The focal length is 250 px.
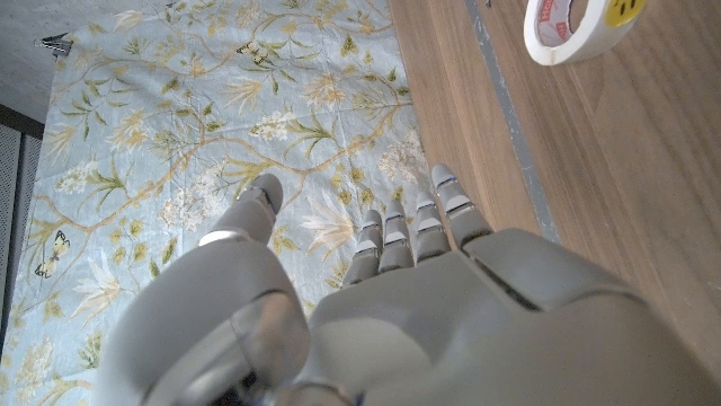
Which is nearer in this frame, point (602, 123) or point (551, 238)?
point (602, 123)

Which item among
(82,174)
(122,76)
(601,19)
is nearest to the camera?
(601,19)

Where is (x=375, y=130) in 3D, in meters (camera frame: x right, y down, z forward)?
(0.045, -0.159, 0.549)

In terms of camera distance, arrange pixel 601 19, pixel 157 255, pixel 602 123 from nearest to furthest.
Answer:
pixel 601 19 → pixel 602 123 → pixel 157 255

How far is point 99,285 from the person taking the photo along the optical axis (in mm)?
452

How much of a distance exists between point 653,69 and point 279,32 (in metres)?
0.701

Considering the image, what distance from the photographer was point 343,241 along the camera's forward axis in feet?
1.522

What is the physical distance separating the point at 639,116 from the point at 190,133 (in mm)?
666

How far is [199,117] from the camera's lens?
0.557 m

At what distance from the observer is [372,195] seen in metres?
0.501

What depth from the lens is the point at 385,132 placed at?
1.805 ft

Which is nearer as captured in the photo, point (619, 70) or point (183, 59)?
point (619, 70)

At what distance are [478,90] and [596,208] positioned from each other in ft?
0.632

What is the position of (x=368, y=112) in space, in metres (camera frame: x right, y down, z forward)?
(0.031, -0.200, 0.563)

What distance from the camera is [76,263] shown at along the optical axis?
0.475m

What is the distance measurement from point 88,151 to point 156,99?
17.2 cm

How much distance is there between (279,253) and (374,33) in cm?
54.4

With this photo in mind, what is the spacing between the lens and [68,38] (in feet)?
2.240

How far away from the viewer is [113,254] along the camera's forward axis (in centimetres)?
46.6

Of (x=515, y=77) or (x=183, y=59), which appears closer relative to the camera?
(x=515, y=77)

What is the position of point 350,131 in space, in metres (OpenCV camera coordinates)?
(-0.009, -0.156, 0.544)

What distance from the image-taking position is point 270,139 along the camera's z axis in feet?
1.747

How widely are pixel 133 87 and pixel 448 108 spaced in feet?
2.366
